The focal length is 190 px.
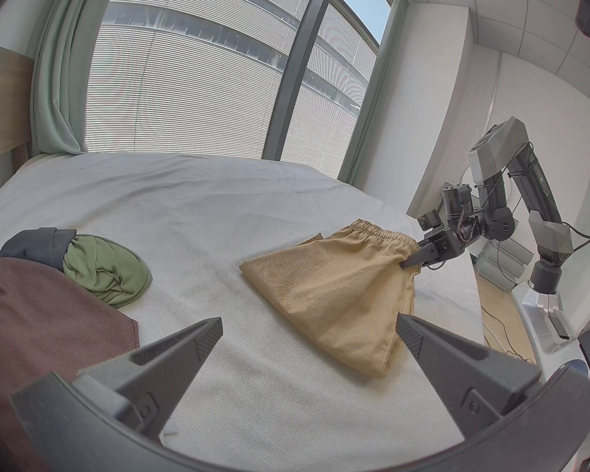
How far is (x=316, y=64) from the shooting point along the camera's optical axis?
1.18 meters

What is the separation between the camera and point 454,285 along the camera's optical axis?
43.5 cm

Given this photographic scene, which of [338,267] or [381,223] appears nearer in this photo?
[338,267]

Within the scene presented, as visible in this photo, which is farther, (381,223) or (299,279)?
(381,223)

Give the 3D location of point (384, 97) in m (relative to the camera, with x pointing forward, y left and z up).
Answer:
(1.609, -0.987, 1.541)

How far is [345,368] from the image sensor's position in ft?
0.65

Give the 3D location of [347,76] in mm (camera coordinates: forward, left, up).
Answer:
(1403, -499, 1563)

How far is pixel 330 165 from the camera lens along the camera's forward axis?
195.9cm

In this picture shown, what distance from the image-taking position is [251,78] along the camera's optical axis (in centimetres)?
105.3

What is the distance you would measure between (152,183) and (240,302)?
0.49 metres

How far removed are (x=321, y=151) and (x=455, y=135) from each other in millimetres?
1836

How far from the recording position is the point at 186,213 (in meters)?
0.40

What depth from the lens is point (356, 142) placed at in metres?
1.84

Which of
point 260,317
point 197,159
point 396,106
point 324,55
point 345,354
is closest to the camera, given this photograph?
point 345,354

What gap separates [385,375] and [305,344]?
0.378 ft

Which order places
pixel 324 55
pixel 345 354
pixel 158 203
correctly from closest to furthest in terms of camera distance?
pixel 345 354, pixel 158 203, pixel 324 55

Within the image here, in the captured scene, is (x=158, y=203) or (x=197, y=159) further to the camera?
(x=197, y=159)

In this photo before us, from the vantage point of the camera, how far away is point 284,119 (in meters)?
1.30

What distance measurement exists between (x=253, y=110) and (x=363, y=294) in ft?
4.83

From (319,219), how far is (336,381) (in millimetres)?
454

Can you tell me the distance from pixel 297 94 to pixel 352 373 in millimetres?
1634

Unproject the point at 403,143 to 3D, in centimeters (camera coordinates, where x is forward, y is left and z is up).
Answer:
(165.9, -115.6, 98.7)

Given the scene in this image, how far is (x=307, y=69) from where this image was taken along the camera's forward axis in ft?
3.83
